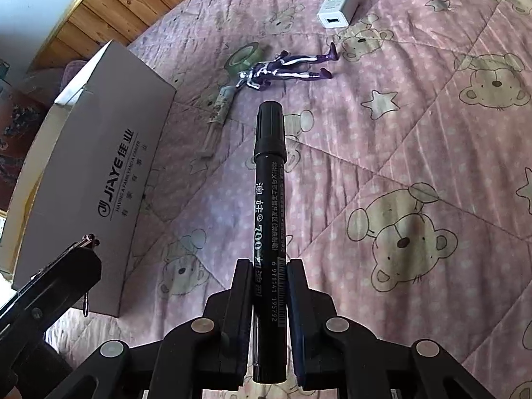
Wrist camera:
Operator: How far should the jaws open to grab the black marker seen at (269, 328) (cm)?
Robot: 1.3 cm.
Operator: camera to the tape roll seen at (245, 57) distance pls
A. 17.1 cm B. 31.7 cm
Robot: B
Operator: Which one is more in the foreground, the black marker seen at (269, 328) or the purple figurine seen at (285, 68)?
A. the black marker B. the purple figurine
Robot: A
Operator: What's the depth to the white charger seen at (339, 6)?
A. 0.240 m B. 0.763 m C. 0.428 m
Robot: A
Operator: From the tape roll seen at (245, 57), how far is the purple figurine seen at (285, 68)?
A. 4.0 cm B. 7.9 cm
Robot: B
